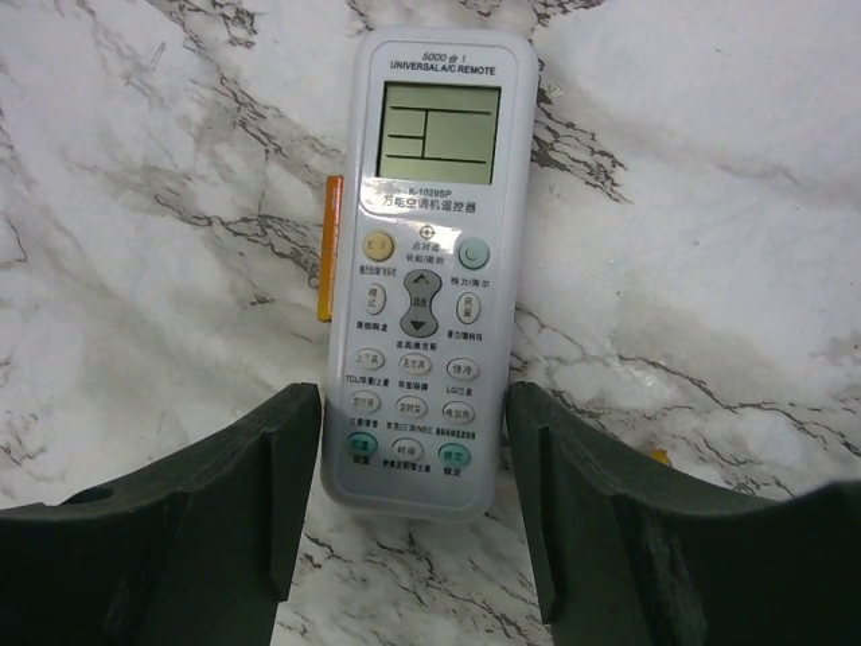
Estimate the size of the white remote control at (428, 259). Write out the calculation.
True size ≈ 12.9 cm
Edges: (404, 514), (450, 29)
Apparent size = sqrt((450 - 404)^2 + (514 - 29)^2) = 487 px
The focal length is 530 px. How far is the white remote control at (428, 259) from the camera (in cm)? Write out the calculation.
Distance from the camera = focal length * true size / apparent size = 530 * 12.9 / 487 = 14.0 cm
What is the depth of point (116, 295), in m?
0.171
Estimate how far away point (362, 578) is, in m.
0.168
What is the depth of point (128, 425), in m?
0.173
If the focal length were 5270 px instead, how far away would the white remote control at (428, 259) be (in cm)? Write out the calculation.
Distance from the camera = focal length * true size / apparent size = 5270 * 12.9 / 487 = 139.6 cm
